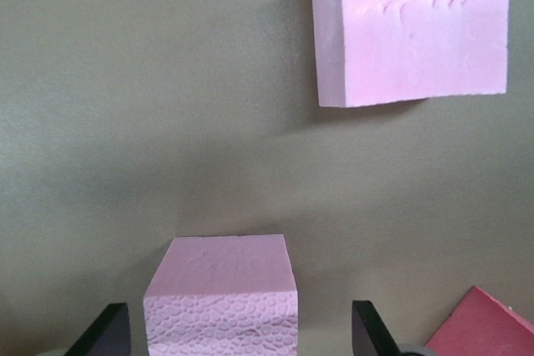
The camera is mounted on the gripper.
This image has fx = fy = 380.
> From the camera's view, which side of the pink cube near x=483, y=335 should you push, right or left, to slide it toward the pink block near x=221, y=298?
right
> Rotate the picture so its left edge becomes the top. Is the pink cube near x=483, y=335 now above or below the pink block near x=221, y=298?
below
